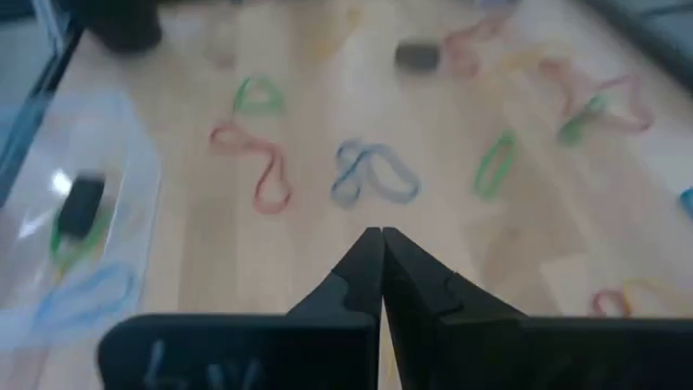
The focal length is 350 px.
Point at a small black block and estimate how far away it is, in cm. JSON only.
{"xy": [417, 54], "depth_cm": 44.8}
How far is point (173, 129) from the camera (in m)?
0.39
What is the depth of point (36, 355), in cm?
25.5
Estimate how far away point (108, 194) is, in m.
0.34
